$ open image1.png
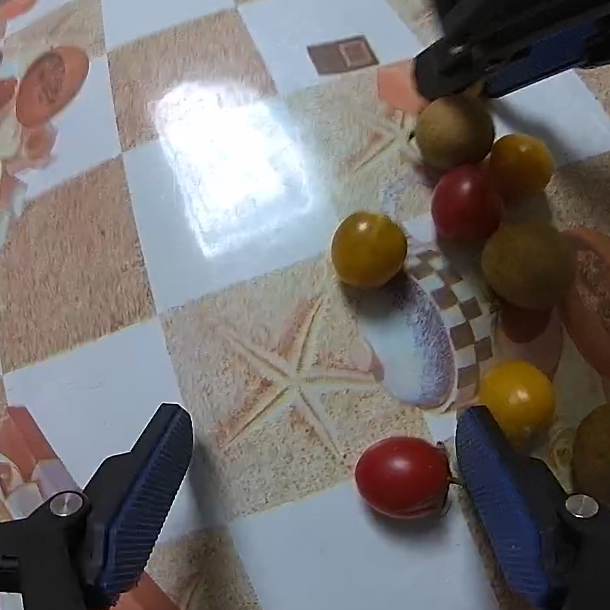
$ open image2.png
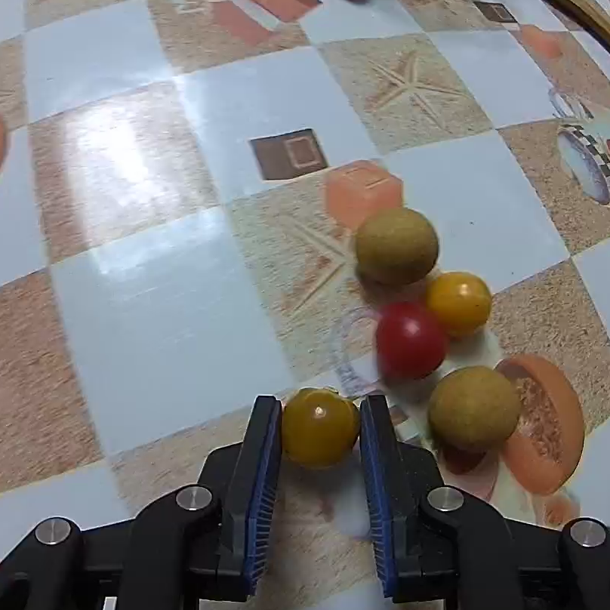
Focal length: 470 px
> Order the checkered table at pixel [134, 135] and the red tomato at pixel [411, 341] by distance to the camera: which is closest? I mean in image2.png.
The red tomato
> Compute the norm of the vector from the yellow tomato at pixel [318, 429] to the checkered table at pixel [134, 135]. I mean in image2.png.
12.5cm
